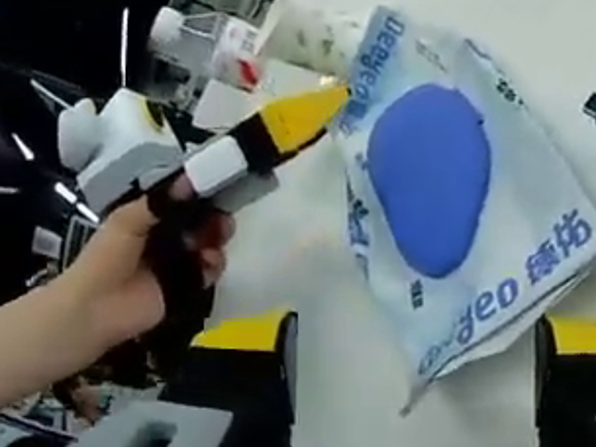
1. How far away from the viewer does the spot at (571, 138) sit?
It's 123 millimeters away.
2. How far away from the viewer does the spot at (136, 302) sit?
It's 250 millimeters away.
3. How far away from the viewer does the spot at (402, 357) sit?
It's 196 millimeters away.
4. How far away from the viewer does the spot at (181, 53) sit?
It's 352 millimeters away.
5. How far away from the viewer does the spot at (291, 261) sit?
It's 362 millimeters away.
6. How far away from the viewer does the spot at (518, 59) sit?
It's 154 millimeters away.
